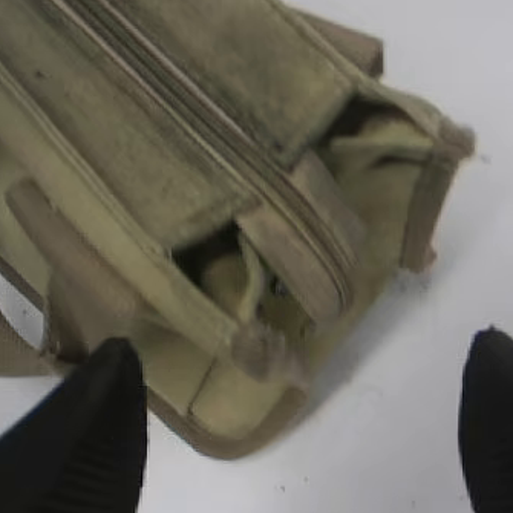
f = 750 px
### If you had to point to where the bag at (x=75, y=95) isn't, would you point right or left of centre?
right

### To centre the bag at (x=75, y=95) by trimming the frame, which side should I trim, left or right?
right

